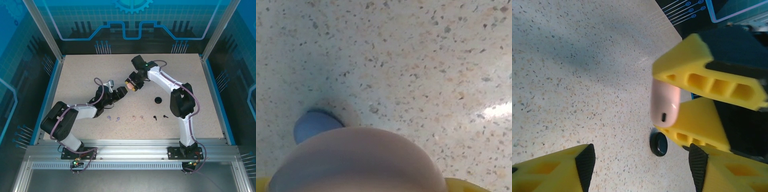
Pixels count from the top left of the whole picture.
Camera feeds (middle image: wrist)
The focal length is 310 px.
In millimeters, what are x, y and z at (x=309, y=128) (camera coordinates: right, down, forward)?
(-58, 25, 238)

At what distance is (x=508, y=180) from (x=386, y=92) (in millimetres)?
98

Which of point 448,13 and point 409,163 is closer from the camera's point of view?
point 409,163

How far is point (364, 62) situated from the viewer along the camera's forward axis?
202mm

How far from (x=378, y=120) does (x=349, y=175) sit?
0.161 m

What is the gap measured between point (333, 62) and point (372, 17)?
0.049 metres

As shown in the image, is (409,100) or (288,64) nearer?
(409,100)

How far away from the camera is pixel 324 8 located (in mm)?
189

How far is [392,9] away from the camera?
172 mm

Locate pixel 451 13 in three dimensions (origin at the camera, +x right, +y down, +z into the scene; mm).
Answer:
(34, -43, 161)

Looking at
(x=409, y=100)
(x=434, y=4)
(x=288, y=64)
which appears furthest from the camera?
(x=288, y=64)

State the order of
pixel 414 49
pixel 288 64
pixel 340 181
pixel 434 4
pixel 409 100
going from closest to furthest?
pixel 340 181, pixel 434 4, pixel 414 49, pixel 409 100, pixel 288 64

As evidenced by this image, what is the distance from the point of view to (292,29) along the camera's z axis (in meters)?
0.210

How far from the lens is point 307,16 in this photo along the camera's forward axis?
198mm

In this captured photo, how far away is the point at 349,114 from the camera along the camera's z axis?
23.8cm

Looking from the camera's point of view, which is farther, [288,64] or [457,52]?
[288,64]

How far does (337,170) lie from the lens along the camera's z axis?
69 millimetres

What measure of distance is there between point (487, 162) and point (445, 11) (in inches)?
4.18

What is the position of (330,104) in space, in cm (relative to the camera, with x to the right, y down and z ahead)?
(-4.2, 0.7, 24.1)

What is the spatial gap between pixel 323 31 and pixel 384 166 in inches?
5.83

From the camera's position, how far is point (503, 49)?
0.532 ft

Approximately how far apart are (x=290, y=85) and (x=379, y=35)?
0.099 metres

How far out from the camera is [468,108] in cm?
19.2
